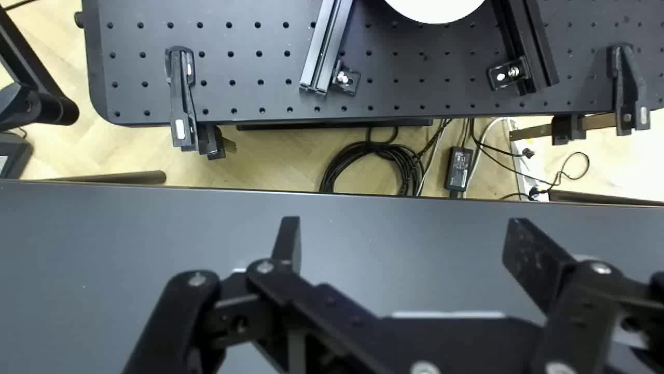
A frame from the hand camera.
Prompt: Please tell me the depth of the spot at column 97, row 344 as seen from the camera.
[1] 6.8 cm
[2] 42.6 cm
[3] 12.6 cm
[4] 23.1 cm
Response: [2]

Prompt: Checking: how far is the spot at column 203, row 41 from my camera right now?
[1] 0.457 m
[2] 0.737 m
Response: [1]

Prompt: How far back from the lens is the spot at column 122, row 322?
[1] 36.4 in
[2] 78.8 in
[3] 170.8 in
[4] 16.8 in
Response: [4]

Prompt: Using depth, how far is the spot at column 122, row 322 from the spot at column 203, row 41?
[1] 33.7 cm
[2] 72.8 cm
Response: [1]

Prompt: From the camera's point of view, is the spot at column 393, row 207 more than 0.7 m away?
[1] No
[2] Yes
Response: [1]

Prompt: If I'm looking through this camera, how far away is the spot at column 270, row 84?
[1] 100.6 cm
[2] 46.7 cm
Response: [2]

